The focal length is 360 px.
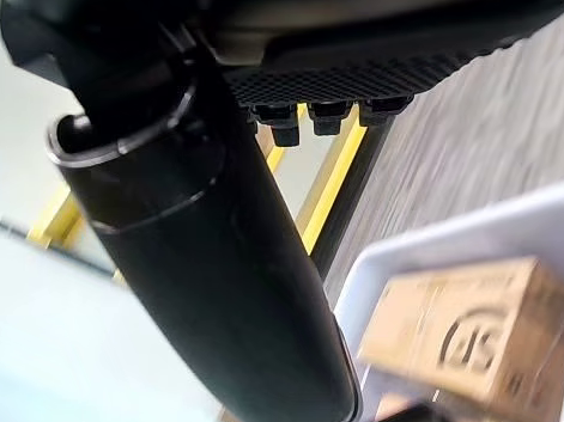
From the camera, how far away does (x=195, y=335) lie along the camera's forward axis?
0.066 meters

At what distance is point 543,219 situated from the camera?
330 mm

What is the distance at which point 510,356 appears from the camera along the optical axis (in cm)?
33.0

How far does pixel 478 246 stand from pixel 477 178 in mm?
869

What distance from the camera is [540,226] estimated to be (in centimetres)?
33.7

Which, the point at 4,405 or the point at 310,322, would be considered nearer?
the point at 310,322

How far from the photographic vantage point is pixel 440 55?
2.32 inches

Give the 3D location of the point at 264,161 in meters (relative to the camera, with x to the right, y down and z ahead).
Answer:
(-0.003, -0.009, 0.065)

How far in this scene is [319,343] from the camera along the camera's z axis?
7.1 centimetres

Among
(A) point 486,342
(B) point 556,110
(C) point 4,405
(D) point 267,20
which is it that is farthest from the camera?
(C) point 4,405

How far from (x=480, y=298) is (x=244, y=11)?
42.2 centimetres

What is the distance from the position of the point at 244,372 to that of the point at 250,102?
5.9 centimetres

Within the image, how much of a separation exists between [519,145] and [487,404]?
97.9cm

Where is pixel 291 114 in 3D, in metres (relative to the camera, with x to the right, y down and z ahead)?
(0.003, -0.030, 0.115)

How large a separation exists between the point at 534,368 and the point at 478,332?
0.181 feet

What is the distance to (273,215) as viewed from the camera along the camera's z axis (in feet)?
0.209

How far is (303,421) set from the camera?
0.257ft

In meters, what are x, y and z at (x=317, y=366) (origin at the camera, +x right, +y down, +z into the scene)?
(0.007, 0.032, 0.072)

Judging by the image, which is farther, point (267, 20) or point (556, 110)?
point (556, 110)

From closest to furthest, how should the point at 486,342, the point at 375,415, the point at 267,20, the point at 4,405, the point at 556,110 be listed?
1. the point at 267,20
2. the point at 486,342
3. the point at 375,415
4. the point at 556,110
5. the point at 4,405

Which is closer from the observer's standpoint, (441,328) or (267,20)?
(267,20)

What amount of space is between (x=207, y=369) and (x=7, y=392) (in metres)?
2.510

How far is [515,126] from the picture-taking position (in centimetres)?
113.5
